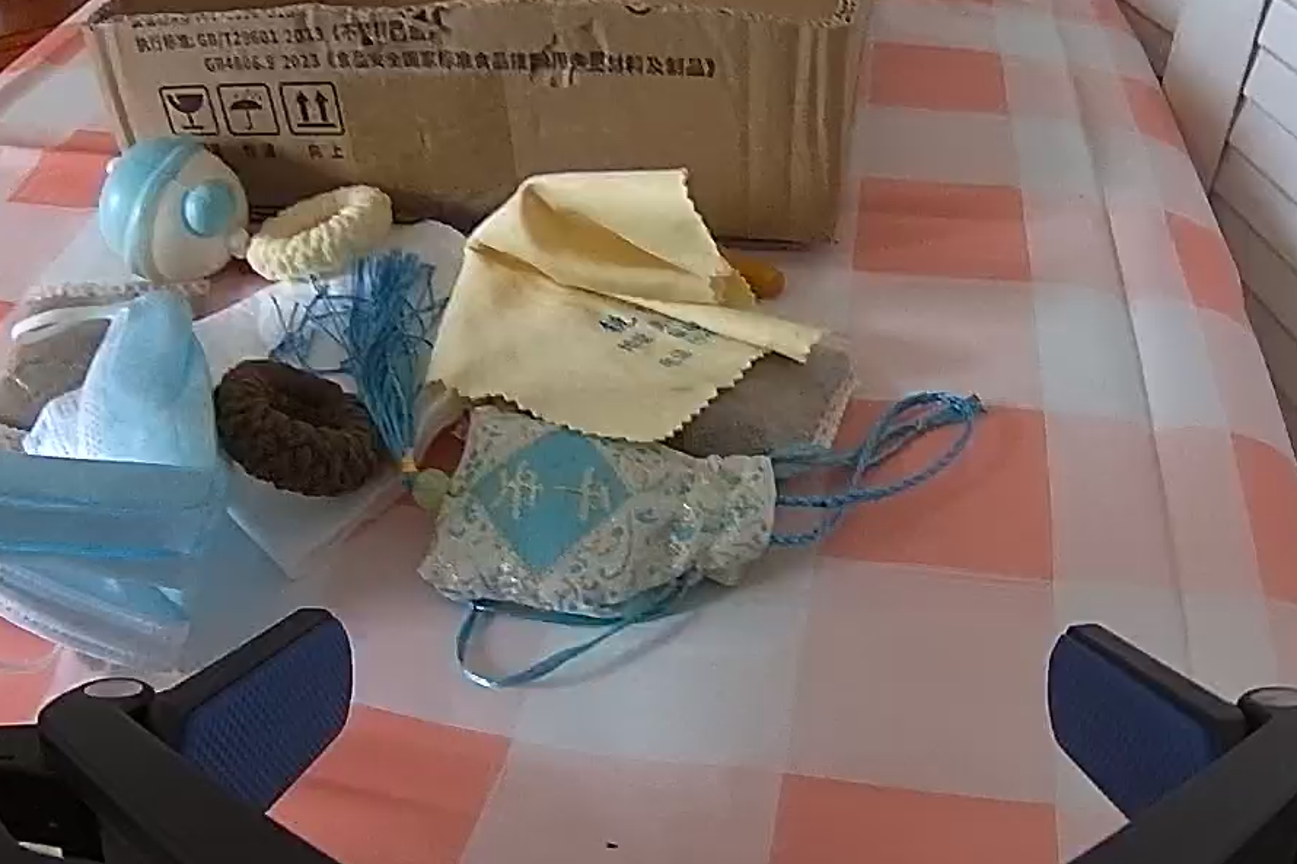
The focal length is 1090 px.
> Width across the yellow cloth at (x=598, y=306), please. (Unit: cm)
6.3 cm
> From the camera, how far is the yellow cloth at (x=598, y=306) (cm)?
28.9 cm
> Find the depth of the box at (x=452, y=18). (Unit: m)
0.286 m
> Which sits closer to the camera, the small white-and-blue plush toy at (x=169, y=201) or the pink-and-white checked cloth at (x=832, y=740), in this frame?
the pink-and-white checked cloth
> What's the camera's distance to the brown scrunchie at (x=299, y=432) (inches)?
8.8 in
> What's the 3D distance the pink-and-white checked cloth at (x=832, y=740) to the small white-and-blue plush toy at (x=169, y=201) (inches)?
9.4 in
